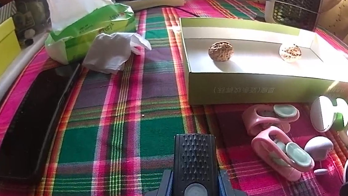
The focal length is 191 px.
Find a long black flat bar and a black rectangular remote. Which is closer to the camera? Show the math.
Long black flat bar: pixel (37, 114), depth ≈ 14.5 cm
Black rectangular remote: pixel (195, 179), depth ≈ 10.5 cm
Comparison: 10.5 < 14.5
Closer: black rectangular remote
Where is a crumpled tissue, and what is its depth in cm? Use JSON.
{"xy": [114, 52], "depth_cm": 20.0}
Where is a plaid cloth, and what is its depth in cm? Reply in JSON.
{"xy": [96, 133], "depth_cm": 15.0}
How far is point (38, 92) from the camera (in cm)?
16.7
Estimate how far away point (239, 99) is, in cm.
17.0
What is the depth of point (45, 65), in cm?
22.0
